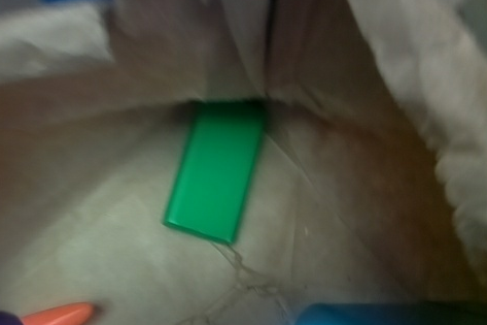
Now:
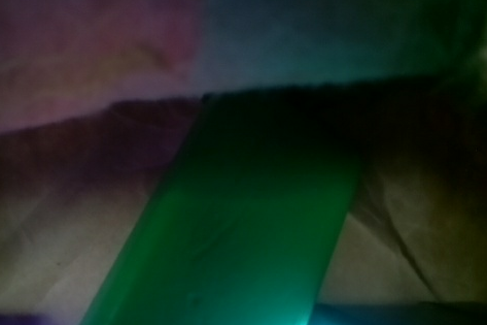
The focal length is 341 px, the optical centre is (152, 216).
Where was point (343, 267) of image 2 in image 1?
[271, 168]
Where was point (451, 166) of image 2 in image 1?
[324, 129]
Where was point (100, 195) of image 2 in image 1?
[171, 126]
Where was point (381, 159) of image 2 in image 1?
[292, 123]
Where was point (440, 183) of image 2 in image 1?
[318, 136]
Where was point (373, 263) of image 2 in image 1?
[285, 169]
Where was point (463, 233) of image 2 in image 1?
[329, 160]
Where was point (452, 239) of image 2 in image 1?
[323, 162]
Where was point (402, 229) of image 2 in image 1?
[299, 155]
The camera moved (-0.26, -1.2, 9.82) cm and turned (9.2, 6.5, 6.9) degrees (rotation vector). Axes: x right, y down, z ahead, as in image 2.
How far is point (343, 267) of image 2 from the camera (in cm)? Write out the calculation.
Match in image 1: (271, 168)
Lens distortion: small
With the camera's turn undone = (271, 168) rotated by (-9.2, -6.5, -6.9) degrees = (225, 213)
Parallax in x = 225 - 343 = -118 px
Pixels from centre = 225 - 152 = 73 px
Depth = (focal length * move right - pixels from centre * move ahead) / parallax = (341 * (-0.26) - 73 * 9.82) / (-118) = (-88.66 - 716.86) / (-118) = -805.52 / (-118) = 6.8 cm
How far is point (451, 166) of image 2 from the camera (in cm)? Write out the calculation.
Match in image 1: (324, 129)
Lens distortion: too large to triangulate
Estimated depth ~ 6.0 cm
